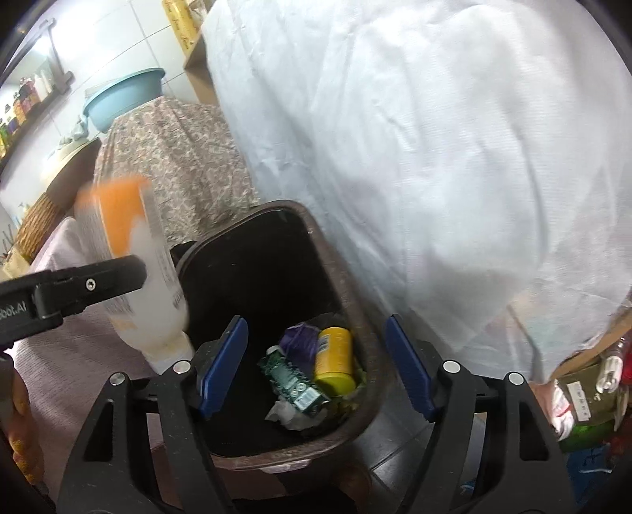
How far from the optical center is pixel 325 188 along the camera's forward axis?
0.834 feet

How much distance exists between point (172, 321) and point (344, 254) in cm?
21.1

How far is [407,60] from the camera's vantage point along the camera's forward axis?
0.092 metres

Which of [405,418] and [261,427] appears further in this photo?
[405,418]

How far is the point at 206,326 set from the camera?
31.7 centimetres

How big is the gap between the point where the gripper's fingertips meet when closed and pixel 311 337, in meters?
0.319

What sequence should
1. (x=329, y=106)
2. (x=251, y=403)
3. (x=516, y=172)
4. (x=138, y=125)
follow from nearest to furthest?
(x=516, y=172) → (x=329, y=106) → (x=251, y=403) → (x=138, y=125)

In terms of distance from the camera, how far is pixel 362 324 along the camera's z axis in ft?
0.599

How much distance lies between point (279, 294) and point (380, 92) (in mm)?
375

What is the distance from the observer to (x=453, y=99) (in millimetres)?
84

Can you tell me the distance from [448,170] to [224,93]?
45.9cm

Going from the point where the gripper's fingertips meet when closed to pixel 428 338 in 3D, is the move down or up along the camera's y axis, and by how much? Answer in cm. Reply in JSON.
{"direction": "down", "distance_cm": 3.1}

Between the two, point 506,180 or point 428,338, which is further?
point 428,338

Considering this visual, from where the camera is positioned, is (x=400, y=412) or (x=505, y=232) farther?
(x=400, y=412)

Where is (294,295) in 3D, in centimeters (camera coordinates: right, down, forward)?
(-4.0, 7.5, 45.1)

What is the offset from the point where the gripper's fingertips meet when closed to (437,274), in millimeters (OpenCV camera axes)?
(76, -25, 12)

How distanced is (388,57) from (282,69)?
14.4cm

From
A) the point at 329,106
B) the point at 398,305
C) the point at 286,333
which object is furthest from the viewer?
the point at 286,333

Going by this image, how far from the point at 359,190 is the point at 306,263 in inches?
8.37

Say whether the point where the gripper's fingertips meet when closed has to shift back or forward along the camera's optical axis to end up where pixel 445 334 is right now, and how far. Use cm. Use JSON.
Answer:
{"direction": "forward", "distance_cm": 2.6}

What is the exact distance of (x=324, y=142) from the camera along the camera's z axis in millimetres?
198

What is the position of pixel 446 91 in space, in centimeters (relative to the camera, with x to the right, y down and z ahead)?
(6.3, -7.9, 8.4)

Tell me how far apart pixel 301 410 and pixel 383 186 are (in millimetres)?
329

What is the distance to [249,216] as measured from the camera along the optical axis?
32.2cm

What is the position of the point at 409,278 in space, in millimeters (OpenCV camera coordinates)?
(69, 17, 171)

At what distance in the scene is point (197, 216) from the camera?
747mm

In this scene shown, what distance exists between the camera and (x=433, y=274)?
144 millimetres
